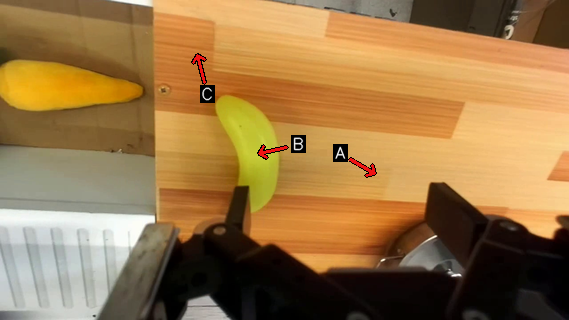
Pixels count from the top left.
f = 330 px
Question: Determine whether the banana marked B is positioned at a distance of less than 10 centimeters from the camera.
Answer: No

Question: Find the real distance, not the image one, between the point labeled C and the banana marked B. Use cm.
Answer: Roughly 7.4 centimeters

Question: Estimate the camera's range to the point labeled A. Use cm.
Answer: Roughly 26.4 centimeters

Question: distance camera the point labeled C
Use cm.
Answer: Roughly 20.6 centimeters

